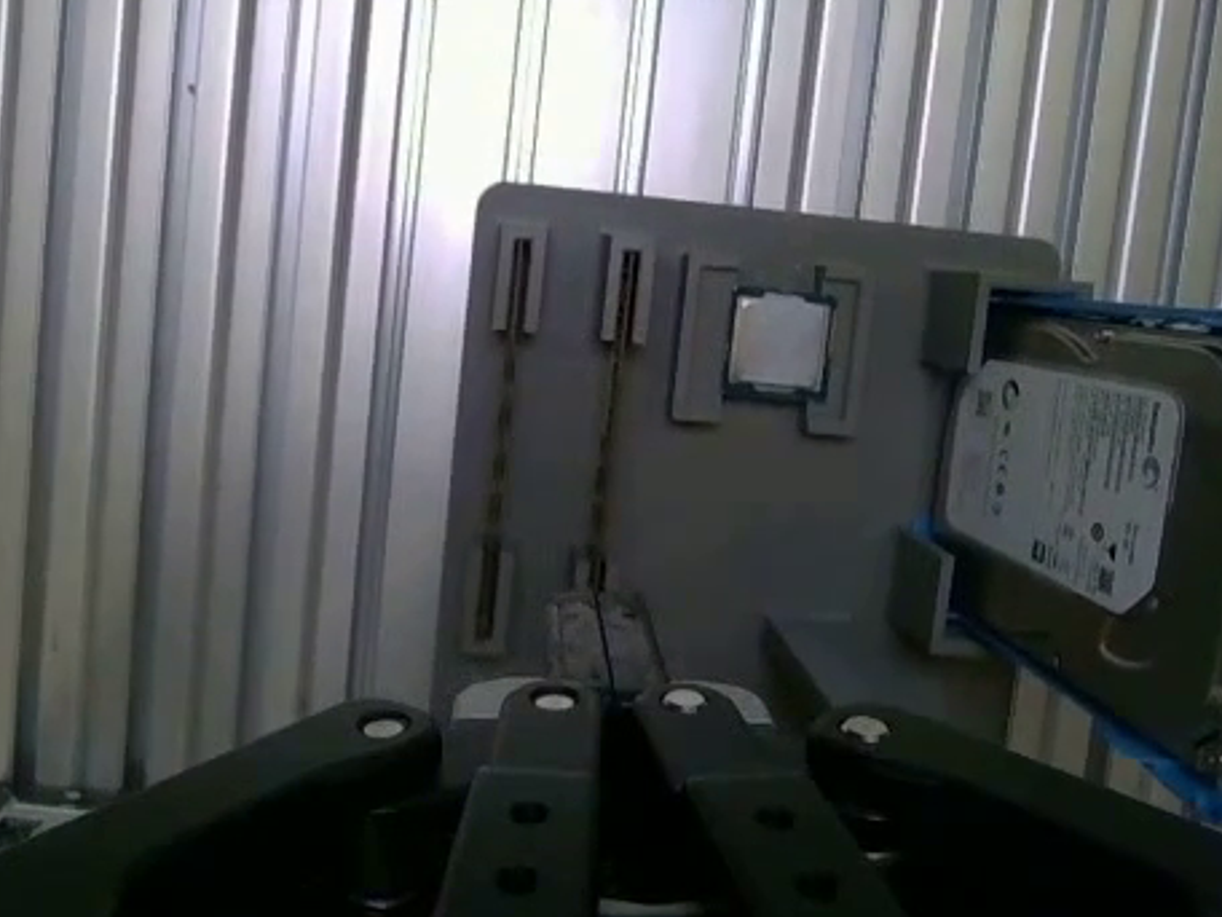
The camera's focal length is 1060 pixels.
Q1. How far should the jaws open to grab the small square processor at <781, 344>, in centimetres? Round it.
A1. It measures about 3 cm.

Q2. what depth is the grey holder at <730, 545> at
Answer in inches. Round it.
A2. It's about 15 in away.

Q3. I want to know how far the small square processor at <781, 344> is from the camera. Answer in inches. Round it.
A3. Maybe 14 in.

